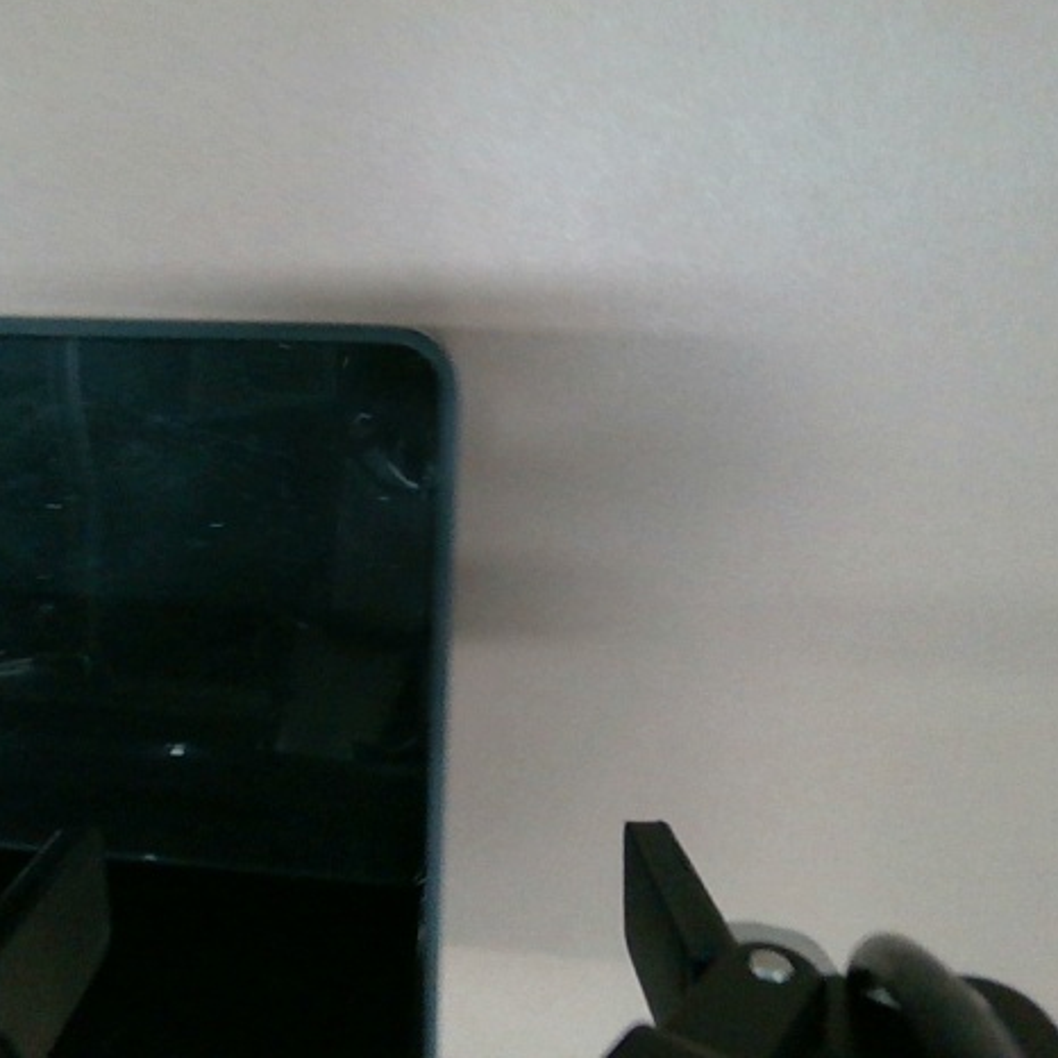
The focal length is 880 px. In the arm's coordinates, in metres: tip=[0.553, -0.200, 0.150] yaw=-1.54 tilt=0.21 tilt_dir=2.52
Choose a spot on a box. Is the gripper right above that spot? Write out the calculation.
Box: pixel (37, 580)
Spot straight below the gripper: (447, 555)
Error right in the image ≈ -0.159 m
Error up in the image ≈ -0.013 m
Image right, in the arm's axes = (cos(yaw), sin(yaw)) = (cos(-1.54), sin(-1.54)) = (0.031, -1.000)
Image up, in the arm's axes = (-sin(yaw), cos(yaw)) = (1.000, 0.031)
Move = error right × image right + error up × image up = -0.159 × (0.031, -1.000) + (-0.013) × (1.000, 0.031) = (-0.018, 0.159) m
New position = tip + move = (0.553, -0.200) + (-0.018, 0.159) = (0.535, -0.041) m
Distance to move = √((-0.018)² + 0.159²) = 0.160 m
Lined up (within 0.02 m)? 0.160 ≥ 0.02, so no
